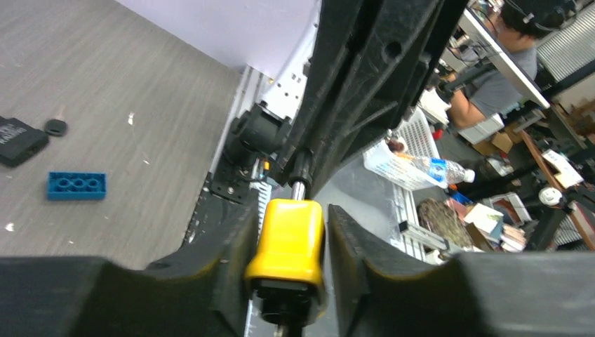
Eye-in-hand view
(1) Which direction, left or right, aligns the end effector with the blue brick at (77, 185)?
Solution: left
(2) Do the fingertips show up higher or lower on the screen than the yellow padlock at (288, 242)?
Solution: higher
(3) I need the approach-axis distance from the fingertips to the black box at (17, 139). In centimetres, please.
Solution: 19.5 centimetres
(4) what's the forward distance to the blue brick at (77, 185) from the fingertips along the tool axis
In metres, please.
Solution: 0.164 metres
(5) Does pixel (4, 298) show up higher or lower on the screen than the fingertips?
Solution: lower
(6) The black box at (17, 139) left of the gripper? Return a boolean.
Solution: true
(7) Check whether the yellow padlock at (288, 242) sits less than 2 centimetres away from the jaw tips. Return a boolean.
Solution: false
